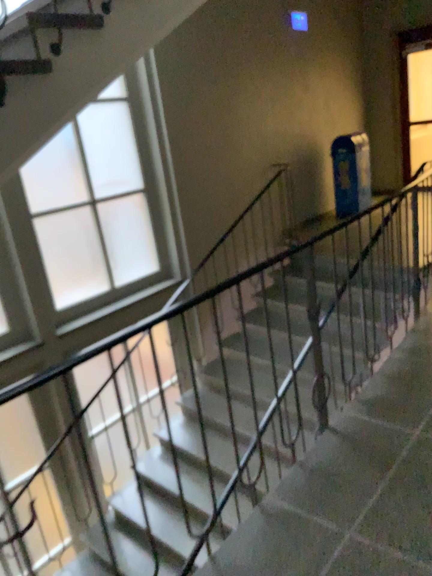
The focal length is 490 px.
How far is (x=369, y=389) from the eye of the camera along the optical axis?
2631 mm

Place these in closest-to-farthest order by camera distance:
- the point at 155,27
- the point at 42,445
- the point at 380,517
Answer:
the point at 380,517 < the point at 155,27 < the point at 42,445

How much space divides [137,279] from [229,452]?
1.90 metres

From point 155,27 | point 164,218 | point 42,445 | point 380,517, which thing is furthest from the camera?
point 164,218

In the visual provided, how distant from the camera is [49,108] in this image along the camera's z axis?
194 centimetres

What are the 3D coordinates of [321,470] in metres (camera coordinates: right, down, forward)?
(0.45, 0.79, 2.04)

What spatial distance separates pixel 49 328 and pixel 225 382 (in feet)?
5.35

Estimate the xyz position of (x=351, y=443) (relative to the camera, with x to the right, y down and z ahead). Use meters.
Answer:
(0.61, 0.72, 2.18)

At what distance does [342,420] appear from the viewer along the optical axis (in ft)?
7.74

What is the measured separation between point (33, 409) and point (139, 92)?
3005 millimetres

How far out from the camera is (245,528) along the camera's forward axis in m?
1.83

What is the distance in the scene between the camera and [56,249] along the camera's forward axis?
416 centimetres

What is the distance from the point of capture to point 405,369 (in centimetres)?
270

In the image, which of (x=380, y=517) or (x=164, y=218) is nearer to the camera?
(x=380, y=517)

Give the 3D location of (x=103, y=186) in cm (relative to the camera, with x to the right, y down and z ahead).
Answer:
(-103, -88, 449)

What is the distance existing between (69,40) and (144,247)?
3.07 metres

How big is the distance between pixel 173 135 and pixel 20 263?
80.4 inches

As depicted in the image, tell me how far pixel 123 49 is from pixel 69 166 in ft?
7.20

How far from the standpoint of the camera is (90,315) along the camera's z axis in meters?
4.38

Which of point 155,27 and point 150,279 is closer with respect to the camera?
point 155,27

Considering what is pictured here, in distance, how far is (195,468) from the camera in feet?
13.4

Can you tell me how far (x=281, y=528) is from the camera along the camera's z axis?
1.78m
